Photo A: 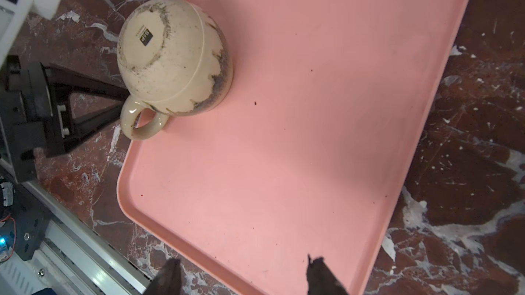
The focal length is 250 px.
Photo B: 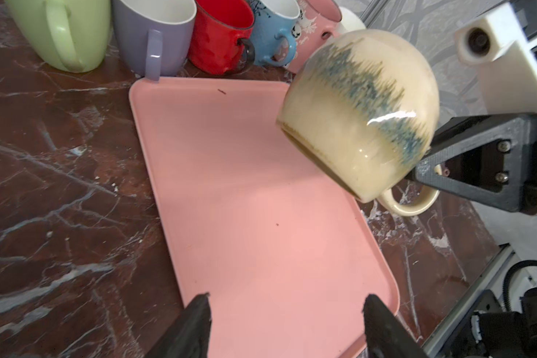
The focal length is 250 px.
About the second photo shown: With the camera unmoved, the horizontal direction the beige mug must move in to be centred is left.
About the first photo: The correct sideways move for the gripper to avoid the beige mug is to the right.
